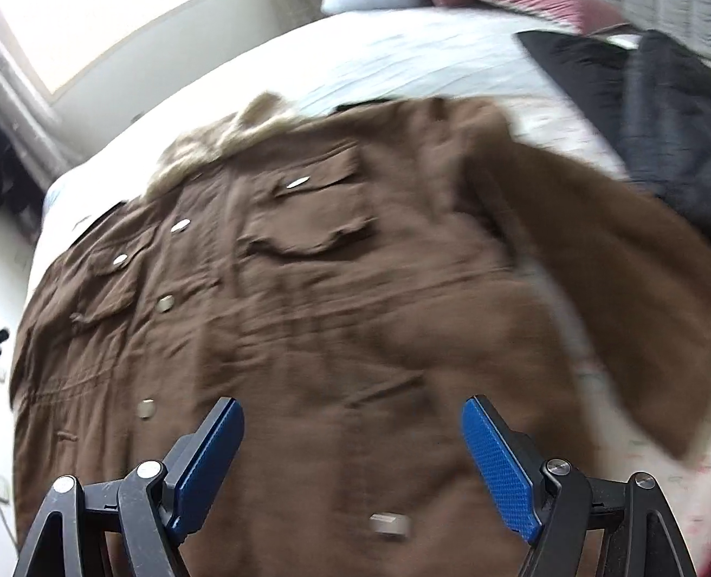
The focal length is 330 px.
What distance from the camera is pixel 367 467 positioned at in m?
0.150

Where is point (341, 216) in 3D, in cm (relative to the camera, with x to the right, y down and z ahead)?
(-1.1, -6.0, 27.1)

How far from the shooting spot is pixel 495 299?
17.2cm

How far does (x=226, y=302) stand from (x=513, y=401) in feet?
0.689

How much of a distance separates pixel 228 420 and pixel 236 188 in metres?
0.317

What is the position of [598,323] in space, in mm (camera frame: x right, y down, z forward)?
(143, 19, 159)

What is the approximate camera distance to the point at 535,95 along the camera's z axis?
1.179 feet

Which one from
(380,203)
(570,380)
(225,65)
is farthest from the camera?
(225,65)

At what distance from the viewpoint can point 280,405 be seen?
0.185 m

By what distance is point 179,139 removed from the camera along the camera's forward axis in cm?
44.0

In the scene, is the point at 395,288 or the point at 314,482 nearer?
the point at 314,482

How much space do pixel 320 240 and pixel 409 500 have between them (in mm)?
194

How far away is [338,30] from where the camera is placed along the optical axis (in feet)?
2.927

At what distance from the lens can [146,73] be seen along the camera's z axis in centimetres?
155.5

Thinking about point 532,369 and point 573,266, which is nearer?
point 532,369

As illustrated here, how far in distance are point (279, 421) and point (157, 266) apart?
23.8 centimetres

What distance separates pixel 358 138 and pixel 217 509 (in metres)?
0.349

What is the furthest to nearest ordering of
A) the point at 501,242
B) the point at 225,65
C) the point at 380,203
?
1. the point at 225,65
2. the point at 380,203
3. the point at 501,242

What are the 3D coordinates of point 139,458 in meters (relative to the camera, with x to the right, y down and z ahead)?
(-0.160, 0.123, 0.185)

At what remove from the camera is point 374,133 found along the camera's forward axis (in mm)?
324

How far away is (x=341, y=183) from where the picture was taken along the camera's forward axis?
0.304 meters

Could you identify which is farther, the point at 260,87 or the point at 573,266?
the point at 260,87
